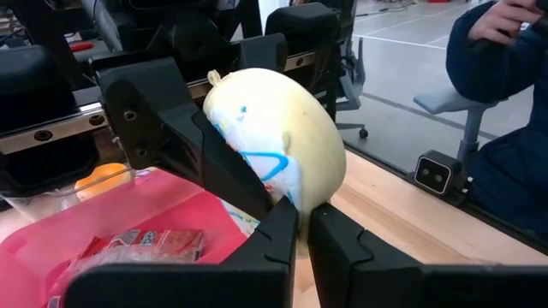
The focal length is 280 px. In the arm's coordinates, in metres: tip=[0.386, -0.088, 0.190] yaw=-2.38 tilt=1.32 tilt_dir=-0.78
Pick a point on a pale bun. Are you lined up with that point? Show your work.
Pale bun: at (278, 141)
Going straight down, the gripper lands at: (302, 204)
Offset right in the picture: about -0.005 m
Offset up in the picture: about -0.004 m
Picture right, in the arm's axes = (cos(yaw), sin(yaw)) = (cos(-2.38), sin(-2.38)) = (-0.724, -0.690)
Picture up, in the arm's axes = (-sin(yaw), cos(yaw)) = (0.690, -0.724)
Move = offset right * picture right + offset up * picture up = -0.005 * (-0.724, -0.690) + (-0.004) * (0.690, -0.724) = (0.001, 0.006) m
New position = tip + move = (0.386, -0.088) + (0.001, 0.006) = (0.387, -0.082) m
Distance to move = sqrt(0.001^2 + 0.006^2) = 0.006 m
Lined up (within 0.02 m)? 0.006 < 0.02, so yes
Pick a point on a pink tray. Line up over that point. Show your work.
Pink tray: at (94, 210)
Going straight down, the gripper lands at: (302, 204)
Offset right in the picture: about -0.268 m
Offset up in the picture: about 0.175 m (measured in the arm's xy plane; from this camera angle, the point appears below the landing spot)
Picture right, in the arm's axes = (cos(yaw), sin(yaw)) = (cos(-2.38), sin(-2.38)) = (-0.724, -0.690)
Picture up, in the arm's axes = (-sin(yaw), cos(yaw)) = (0.690, -0.724)
Move = offset right * picture right + offset up * picture up = -0.268 * (-0.724, -0.690) + 0.175 * (0.690, -0.724) = (0.315, 0.058) m
New position = tip + move = (0.386, -0.088) + (0.315, 0.058) = (0.701, -0.030) m
Distance to move = sqrt(0.315^2 + 0.058^2) = 0.320 m
Already lined up (within 0.02 m)? 0.320 >= 0.02, so no
